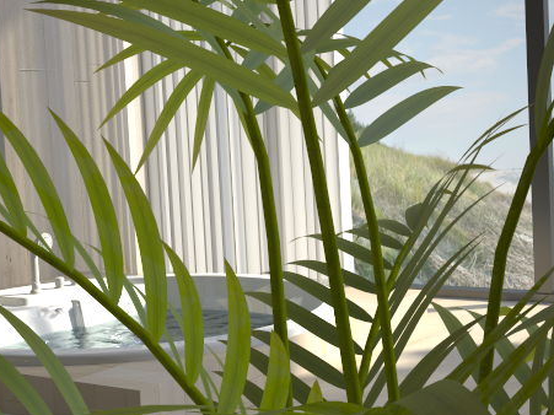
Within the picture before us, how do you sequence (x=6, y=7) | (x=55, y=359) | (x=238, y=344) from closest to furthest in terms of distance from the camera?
(x=238, y=344) < (x=55, y=359) < (x=6, y=7)

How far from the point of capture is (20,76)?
4.86m

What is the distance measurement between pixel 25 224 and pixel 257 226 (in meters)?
4.59

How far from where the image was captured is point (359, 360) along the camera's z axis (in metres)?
3.60

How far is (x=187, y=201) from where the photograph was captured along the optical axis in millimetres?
5341

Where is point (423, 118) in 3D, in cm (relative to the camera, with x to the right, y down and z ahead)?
(190, -116, 1430)

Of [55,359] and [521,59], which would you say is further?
[521,59]

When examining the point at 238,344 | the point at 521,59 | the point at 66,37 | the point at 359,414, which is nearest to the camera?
the point at 359,414

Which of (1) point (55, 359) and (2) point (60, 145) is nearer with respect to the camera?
(1) point (55, 359)

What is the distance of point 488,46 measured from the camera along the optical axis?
14216 mm

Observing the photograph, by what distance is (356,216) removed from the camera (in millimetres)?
14321

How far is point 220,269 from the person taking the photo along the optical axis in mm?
5265

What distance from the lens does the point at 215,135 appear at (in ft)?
17.1

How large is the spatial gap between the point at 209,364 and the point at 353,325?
0.78 meters

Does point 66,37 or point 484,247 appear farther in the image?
point 484,247

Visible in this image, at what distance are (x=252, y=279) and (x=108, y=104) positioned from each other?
138 cm

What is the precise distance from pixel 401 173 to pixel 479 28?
6.96 ft

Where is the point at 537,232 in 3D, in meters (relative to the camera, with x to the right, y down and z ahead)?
(1.05, 0.10, 4.47)

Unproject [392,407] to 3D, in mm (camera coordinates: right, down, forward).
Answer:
(33, 56, 310)

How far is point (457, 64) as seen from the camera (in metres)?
14.3

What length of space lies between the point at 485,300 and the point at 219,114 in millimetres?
1522

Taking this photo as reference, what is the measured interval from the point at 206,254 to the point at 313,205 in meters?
0.68

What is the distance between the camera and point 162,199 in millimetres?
5404
